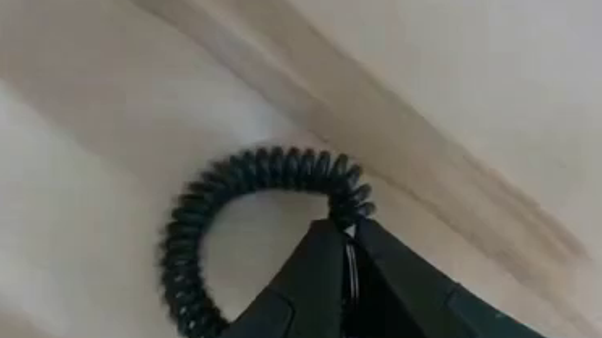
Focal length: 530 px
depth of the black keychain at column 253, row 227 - 119 millimetres
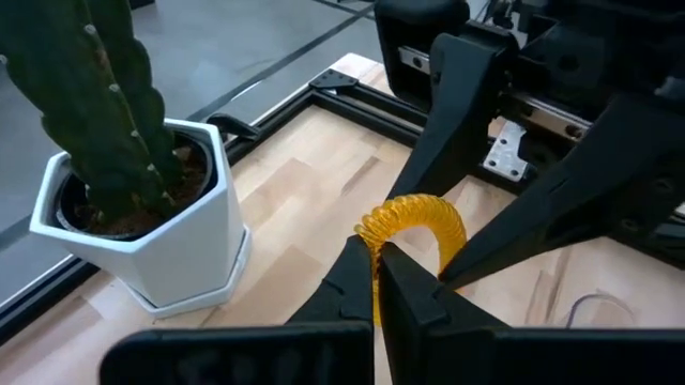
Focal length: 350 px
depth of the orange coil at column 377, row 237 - 107 millimetres
